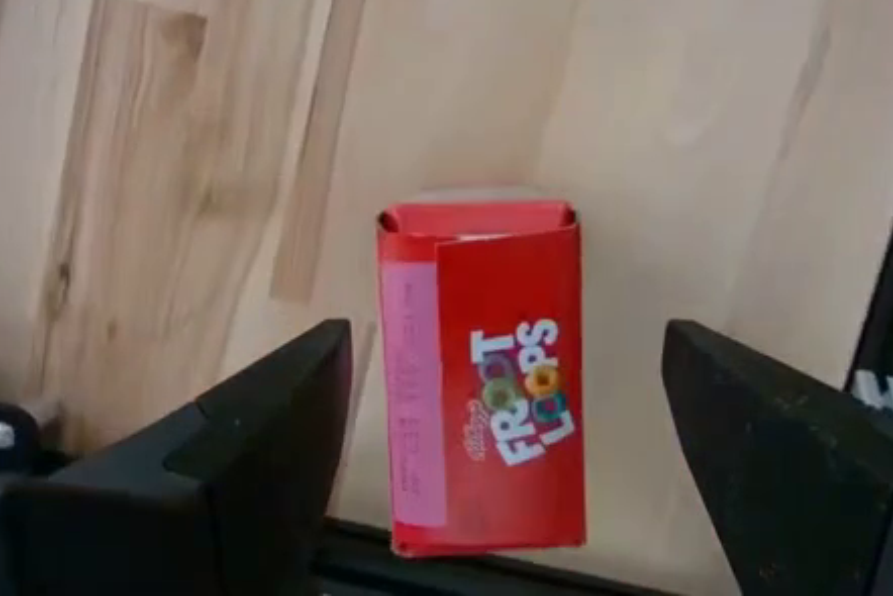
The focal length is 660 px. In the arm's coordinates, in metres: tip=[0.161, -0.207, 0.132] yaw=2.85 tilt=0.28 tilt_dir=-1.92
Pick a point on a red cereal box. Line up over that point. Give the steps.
Red cereal box: pixel (483, 384)
Spot straight below the gripper: (506, 327)
Gap right in the picture ≈ -0.004 m
Gap up in the picture ≈ -0.012 m
Picture right, in the arm's axes = (cos(yaw), sin(yaw)) = (cos(2.85), sin(2.85)) = (-0.958, 0.287)
Picture up, in the arm's axes = (-sin(yaw), cos(yaw)) = (-0.287, -0.958)
Move = gap right * picture right + gap up * picture up = -0.004 * (-0.958, 0.287) + (-0.012) * (-0.287, -0.958) = (0.007, 0.010) m
New position = tip + move = (0.161, -0.207) + (0.007, 0.010) = (0.168, -0.197) m
Length of the move = sqrt(0.007^2 + 0.010^2) = 0.012 m
Lined up to begin with (within 0.02 m)? 0.012 < 0.02, so yes
